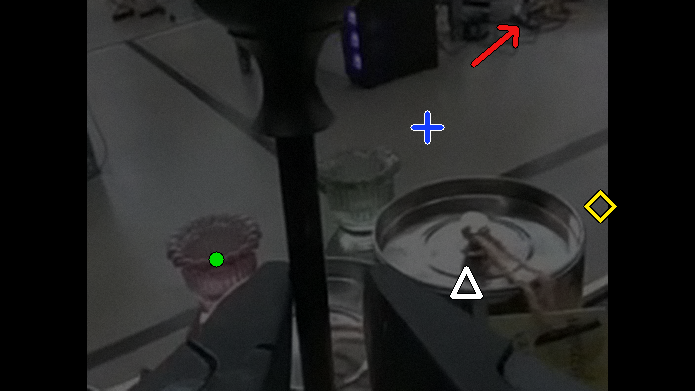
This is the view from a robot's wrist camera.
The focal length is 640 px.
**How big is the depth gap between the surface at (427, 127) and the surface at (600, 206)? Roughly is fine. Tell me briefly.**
0.73 m farther.

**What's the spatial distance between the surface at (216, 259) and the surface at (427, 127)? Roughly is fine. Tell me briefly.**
approx 2.96 m

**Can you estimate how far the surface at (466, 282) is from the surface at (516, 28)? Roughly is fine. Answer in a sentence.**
They're about 4.30 m apart.

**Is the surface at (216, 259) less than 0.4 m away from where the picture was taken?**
Yes

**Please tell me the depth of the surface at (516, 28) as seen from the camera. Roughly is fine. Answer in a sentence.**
Its depth is about 4.26 m.

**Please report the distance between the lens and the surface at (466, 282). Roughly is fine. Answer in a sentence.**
I'd say 0.23 m.

